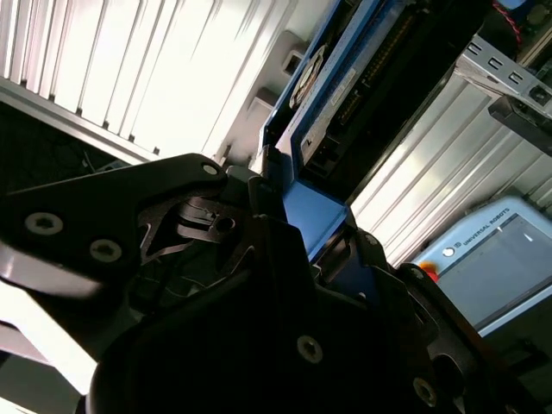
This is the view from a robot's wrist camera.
Please compare the surface at x=466, y=65 and the blue rail seen at x=315, y=212 and say which is nearer to the camera.
the blue rail seen at x=315, y=212
If I'm looking through this camera, how far away is the disk seen at x=389, y=77?
117 mm
What distance separates the surface at x=322, y=180 from the camera?
131 mm
Tell me which of the surface at x=65, y=341 and the surface at x=339, y=136 sits nearer to the lens.
the surface at x=65, y=341
Looking at this photo, what's the depth of the surface at x=435, y=310?
111 mm
Estimate the distance from the camera to the surface at x=439, y=311.
110 mm
The surface at x=63, y=360 closer than 40 mm to the lens? (Y/N)
N
